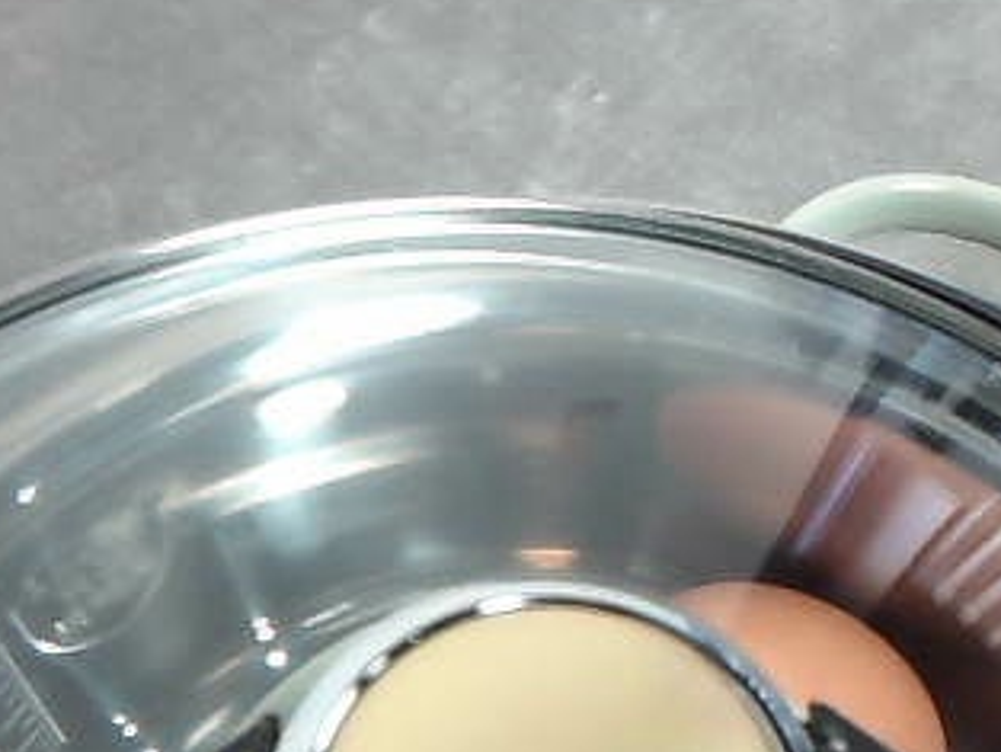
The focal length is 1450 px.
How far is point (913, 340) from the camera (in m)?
0.216
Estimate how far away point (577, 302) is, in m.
0.220
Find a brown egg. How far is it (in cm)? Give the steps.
Pixel: (855, 667)
Edges: (701, 589), (941, 723)
Size in the image = sqrt((941 - 701)**2 + (723 - 589)**2) = 275 px
Actual size ~ 4.4 cm
Depth = focal length * actual size / size in the image = 1450 * 4.4 / 275 = 23.2 cm
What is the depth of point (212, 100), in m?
0.425
